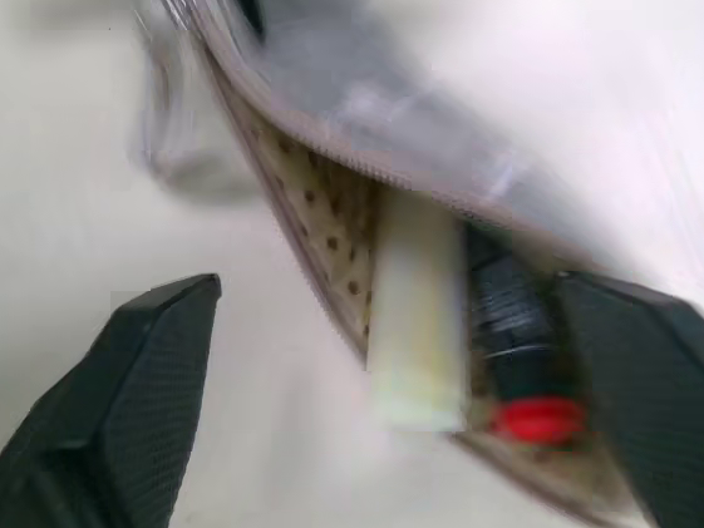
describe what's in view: A blurry wrist-cam view of an open grayish zippered pouch with a spotted lining on a pale surface, holding a pale stick-like item and a dark item with a red end, with dark gripper fingers on either side.
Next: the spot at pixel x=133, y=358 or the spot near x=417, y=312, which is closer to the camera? spot at pixel x=133, y=358
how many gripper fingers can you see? Two
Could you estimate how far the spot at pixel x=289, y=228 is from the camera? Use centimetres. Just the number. 15.4
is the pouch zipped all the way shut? No, it's open
